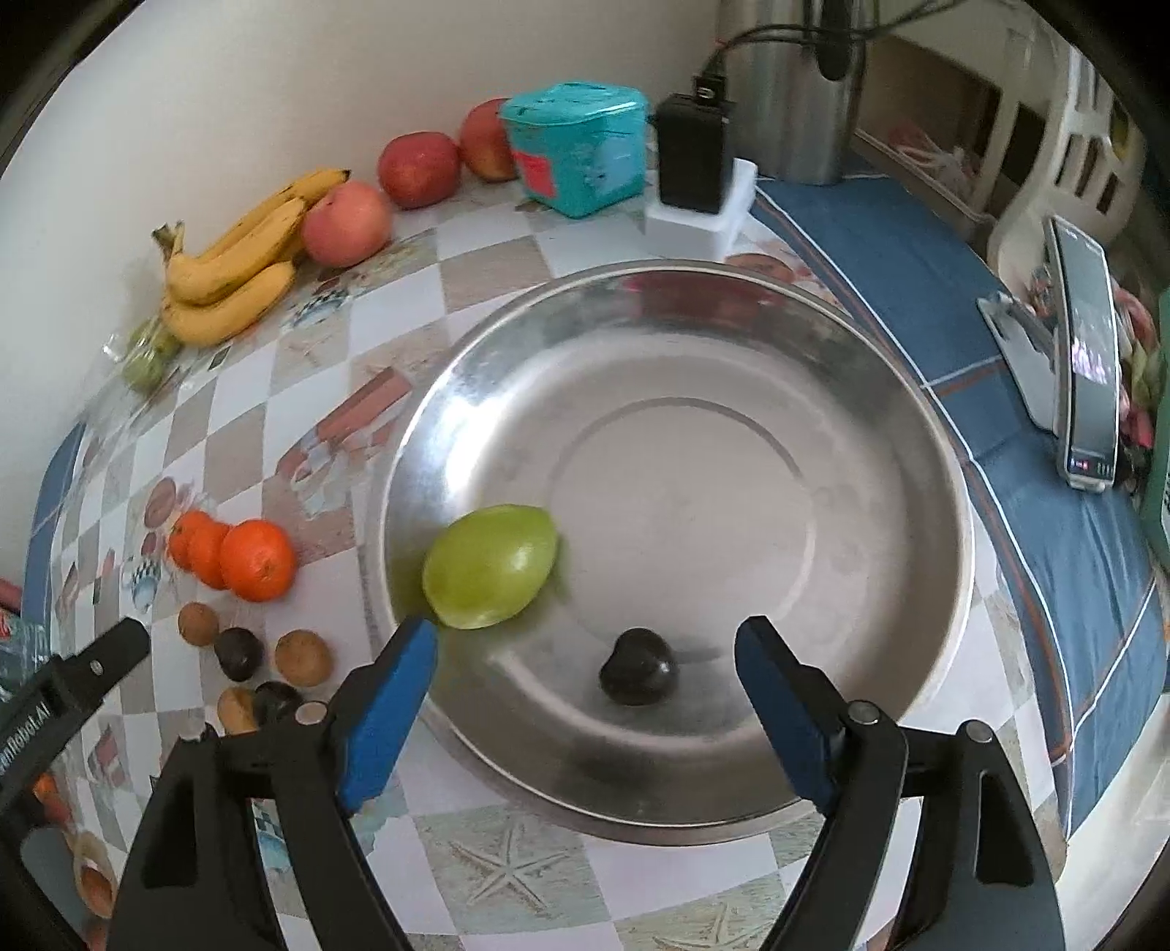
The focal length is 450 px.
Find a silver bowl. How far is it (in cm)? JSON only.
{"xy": [725, 457], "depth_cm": 18.4}
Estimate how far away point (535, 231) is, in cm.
26.3
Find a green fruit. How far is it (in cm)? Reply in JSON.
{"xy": [489, 562], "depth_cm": 14.7}
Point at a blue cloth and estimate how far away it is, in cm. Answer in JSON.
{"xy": [907, 312], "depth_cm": 20.5}
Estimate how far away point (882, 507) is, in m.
0.16
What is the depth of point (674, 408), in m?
0.20
